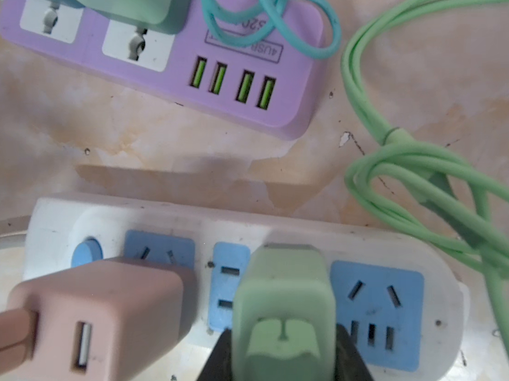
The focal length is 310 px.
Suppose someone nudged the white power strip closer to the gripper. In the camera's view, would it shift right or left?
Left
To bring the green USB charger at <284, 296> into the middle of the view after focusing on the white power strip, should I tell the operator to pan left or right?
Left
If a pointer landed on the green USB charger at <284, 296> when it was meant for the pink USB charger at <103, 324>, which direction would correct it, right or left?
Left
